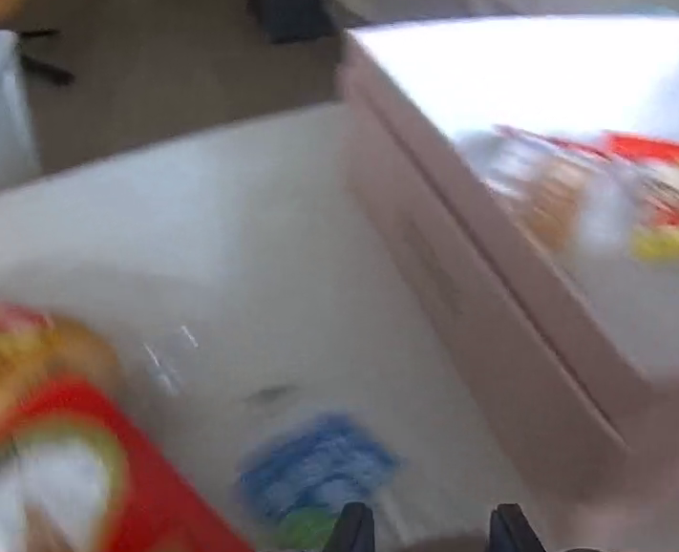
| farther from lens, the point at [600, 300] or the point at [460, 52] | The point at [460, 52]. |
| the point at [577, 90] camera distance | 12 inches. |
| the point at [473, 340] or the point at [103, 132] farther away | The point at [103, 132]. |
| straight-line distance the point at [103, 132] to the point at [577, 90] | 56 inches. |
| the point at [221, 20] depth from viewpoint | 82 inches. |
